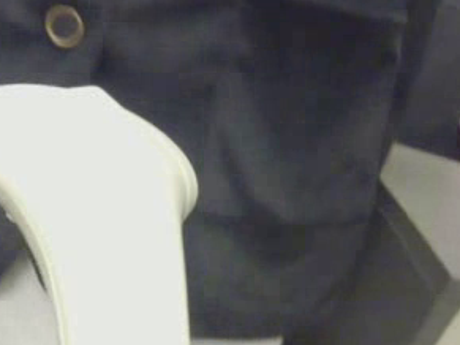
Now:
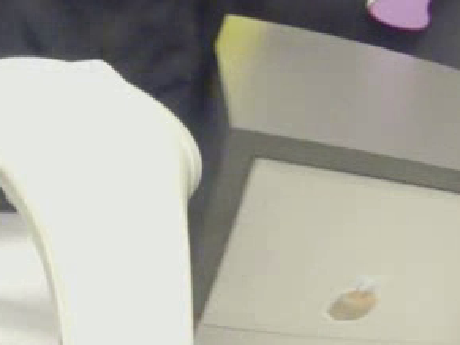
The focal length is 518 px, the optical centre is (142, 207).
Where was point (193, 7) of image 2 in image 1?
[381, 138]
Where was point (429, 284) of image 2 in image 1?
out of view
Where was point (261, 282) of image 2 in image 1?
out of view
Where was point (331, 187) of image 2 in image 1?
out of view
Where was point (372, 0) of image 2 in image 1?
out of view
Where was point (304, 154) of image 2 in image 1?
out of view
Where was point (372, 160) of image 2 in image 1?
out of view
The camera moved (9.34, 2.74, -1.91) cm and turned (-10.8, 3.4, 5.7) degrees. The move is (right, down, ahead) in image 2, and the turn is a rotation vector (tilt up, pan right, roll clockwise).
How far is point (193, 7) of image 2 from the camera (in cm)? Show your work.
Same point in image 1: (381, 138)
Lens distortion: too large to triangulate
Estimated depth ~ 31.5 cm
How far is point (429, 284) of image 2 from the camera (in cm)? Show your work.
Same point in image 1: out of view, so can't triangulate
Estimated depth ~ 30.4 cm
